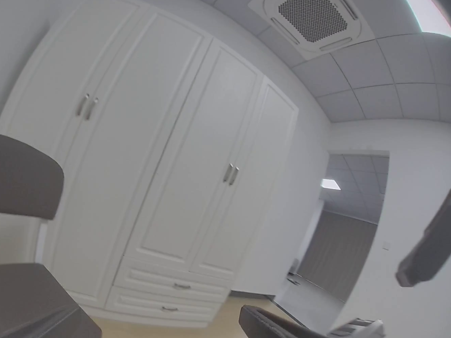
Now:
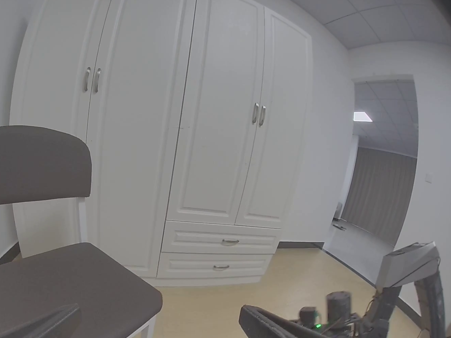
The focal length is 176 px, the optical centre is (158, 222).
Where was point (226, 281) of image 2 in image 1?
[173, 323]
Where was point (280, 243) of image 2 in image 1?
[232, 292]
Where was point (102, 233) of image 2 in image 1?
[59, 255]
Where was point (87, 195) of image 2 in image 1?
[51, 218]
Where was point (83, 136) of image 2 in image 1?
[62, 159]
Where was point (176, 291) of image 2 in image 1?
[121, 326]
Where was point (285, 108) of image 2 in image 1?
[256, 173]
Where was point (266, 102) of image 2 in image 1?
[240, 164]
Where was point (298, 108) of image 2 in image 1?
[268, 174]
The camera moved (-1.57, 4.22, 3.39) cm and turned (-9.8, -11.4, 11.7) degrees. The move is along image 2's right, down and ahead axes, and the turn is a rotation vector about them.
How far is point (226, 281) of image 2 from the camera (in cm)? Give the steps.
Match in image 1: (173, 323)
Lens distortion: too large to triangulate
Depth ~ 110.8 cm
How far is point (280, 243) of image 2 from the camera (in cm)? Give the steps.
Match in image 1: (232, 292)
Lens distortion: too large to triangulate
Depth ~ 178.7 cm
